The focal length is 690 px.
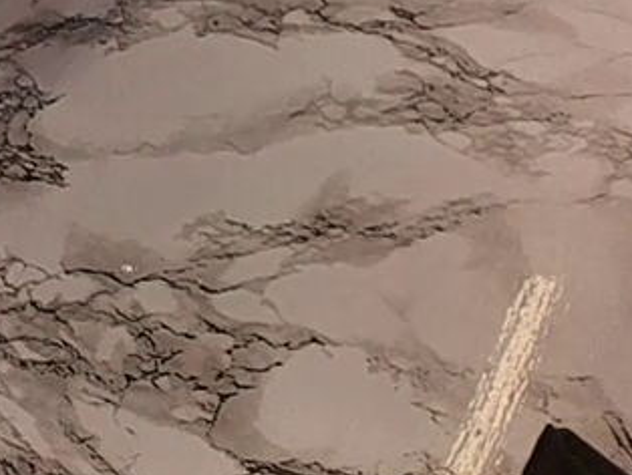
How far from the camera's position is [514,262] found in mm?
246

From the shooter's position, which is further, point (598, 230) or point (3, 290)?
point (3, 290)

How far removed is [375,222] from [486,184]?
0.045 meters

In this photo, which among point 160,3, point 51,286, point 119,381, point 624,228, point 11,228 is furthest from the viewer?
point 160,3

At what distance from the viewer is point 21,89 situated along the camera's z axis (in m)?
0.355

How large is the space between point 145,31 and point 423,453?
0.251 m

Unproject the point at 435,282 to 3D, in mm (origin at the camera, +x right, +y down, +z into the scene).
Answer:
(44, 17, 251)

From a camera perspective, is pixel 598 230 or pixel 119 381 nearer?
pixel 598 230

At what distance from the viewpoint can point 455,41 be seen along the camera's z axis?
29.1 centimetres

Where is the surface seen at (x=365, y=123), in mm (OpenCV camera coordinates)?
(21, -47, 286)

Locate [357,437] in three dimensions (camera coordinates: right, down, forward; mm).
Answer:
(15, 69, 235)

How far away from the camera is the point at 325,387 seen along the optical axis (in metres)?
0.246

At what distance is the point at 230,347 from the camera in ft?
0.857

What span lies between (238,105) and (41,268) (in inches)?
4.63

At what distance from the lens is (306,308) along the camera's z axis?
0.260 metres

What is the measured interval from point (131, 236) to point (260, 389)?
0.093 metres

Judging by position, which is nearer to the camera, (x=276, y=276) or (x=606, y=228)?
(x=606, y=228)

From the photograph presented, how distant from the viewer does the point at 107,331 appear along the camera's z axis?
0.912ft

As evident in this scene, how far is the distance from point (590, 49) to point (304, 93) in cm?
12.6

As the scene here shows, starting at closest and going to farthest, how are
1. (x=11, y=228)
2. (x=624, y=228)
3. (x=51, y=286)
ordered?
(x=624, y=228), (x=51, y=286), (x=11, y=228)

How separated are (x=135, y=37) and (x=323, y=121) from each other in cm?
12.4

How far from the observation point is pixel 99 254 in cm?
29.4

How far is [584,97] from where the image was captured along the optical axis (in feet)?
0.863
